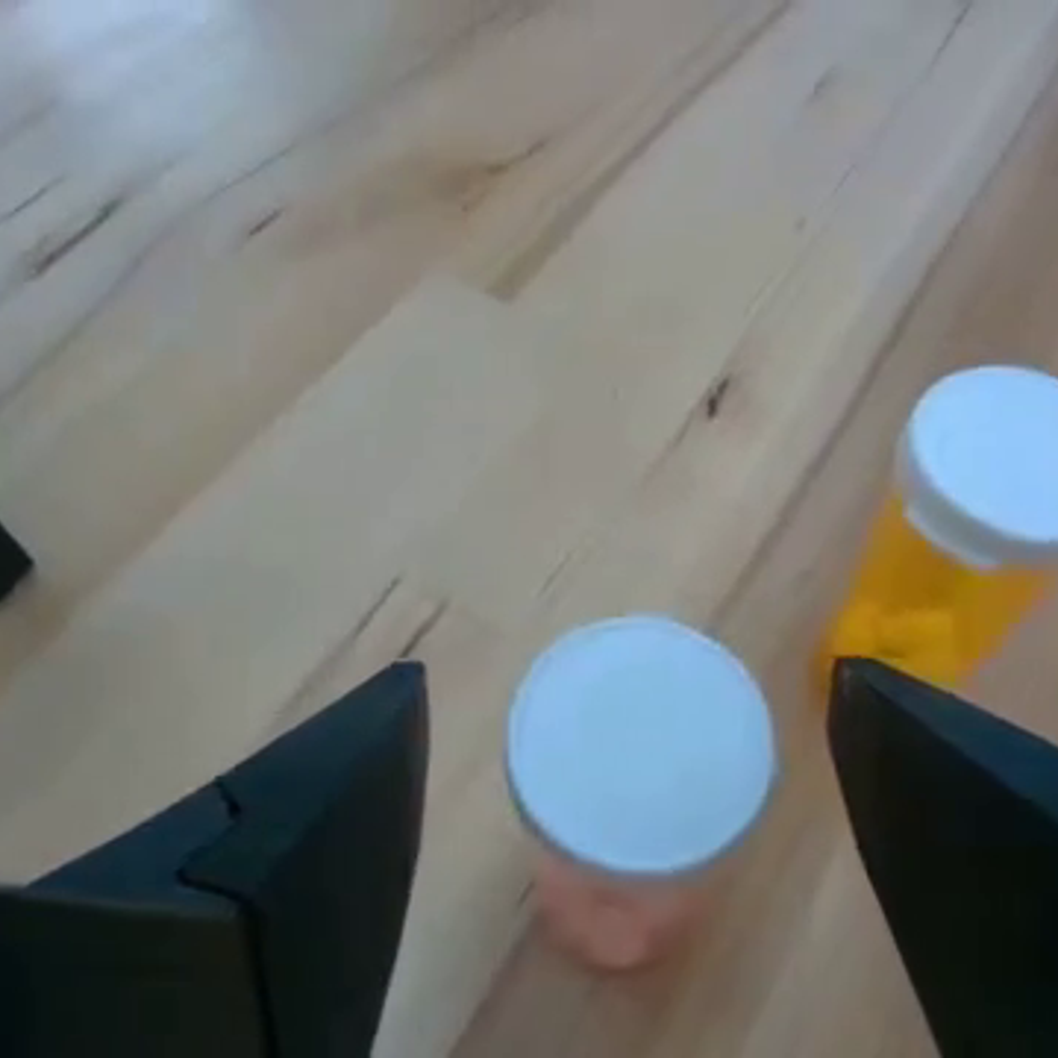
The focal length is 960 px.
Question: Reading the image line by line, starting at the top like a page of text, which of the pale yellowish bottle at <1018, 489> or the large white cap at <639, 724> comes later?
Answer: The large white cap

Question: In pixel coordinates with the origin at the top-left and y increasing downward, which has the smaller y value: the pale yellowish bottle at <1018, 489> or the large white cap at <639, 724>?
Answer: The pale yellowish bottle

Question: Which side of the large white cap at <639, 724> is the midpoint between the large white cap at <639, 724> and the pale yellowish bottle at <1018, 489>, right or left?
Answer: Right

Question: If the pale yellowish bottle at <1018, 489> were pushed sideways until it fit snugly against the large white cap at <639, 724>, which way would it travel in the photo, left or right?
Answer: Left

